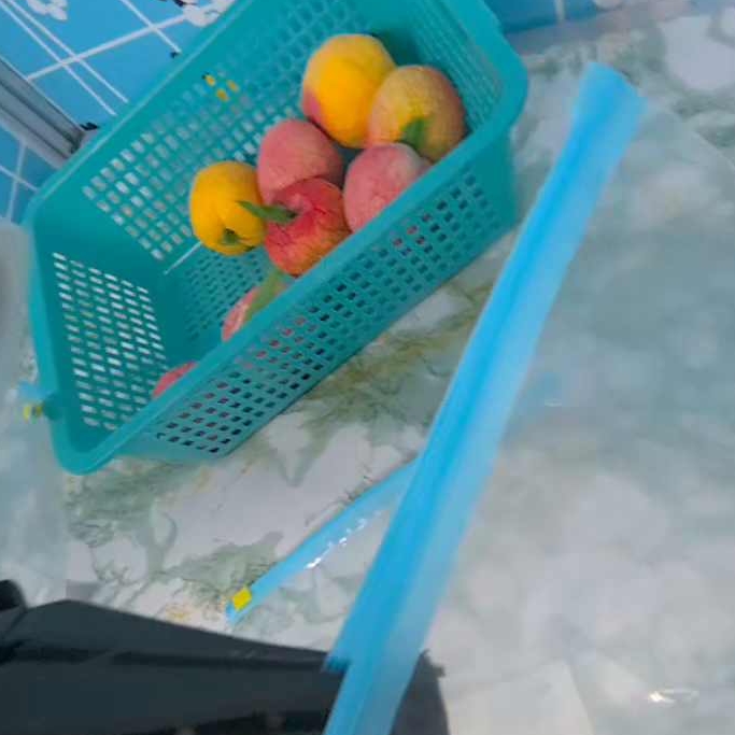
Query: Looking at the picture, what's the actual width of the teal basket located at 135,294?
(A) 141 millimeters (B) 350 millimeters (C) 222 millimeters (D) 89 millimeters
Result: (B) 350 millimeters
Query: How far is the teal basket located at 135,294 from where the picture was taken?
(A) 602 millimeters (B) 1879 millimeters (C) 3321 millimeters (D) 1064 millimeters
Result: (A) 602 millimeters
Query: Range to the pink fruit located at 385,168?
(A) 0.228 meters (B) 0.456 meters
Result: (B) 0.456 meters
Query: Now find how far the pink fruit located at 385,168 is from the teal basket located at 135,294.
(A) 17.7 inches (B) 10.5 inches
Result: (B) 10.5 inches
